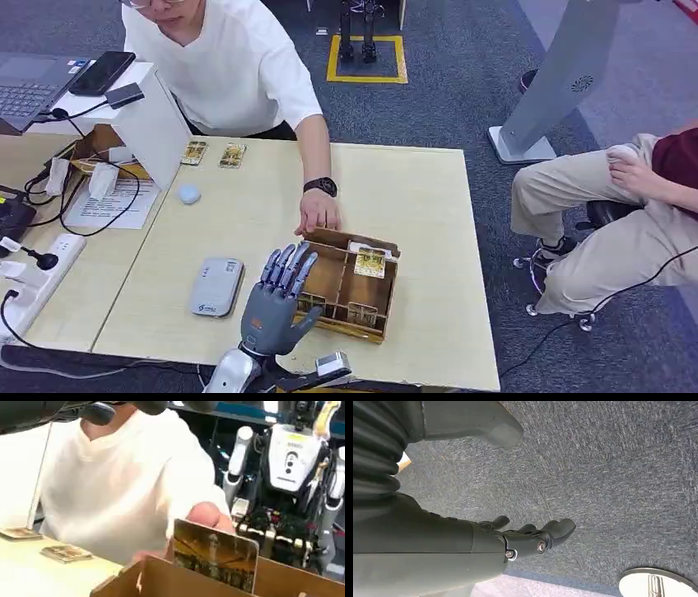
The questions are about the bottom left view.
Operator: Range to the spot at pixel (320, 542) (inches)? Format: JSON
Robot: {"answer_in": 81.7}
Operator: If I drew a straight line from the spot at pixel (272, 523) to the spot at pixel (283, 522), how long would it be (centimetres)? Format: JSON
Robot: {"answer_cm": 6.6}
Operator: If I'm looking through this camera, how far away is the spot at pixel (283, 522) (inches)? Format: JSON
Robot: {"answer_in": 81.0}
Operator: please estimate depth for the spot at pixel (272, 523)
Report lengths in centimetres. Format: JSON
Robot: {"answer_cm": 210.0}
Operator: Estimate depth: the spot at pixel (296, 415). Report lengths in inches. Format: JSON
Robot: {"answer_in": 80.0}
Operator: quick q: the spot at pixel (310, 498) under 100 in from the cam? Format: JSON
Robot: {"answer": true}
